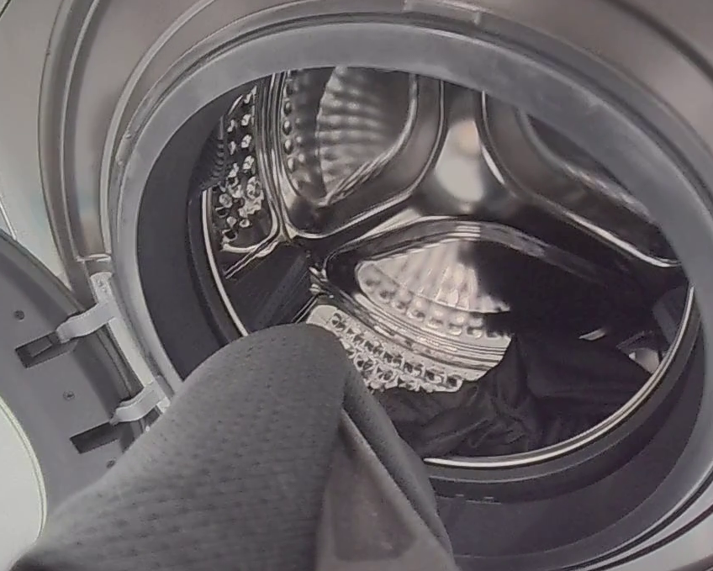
> Checking: how far is the spot at pixel (321, 90) from my camera right now?
Around 453mm.
> Checking: how far is the spot at pixel (13, 57) from my camera right now?
Around 192mm.
> Checking: how far is the spot at pixel (485, 55) from my camera right now?
Around 109mm.
> Checking: how far is the spot at pixel (438, 172) from my camera right now?
Around 431mm.
> Checking: how far is the spot at pixel (334, 236) from my camera right now?
Around 543mm.
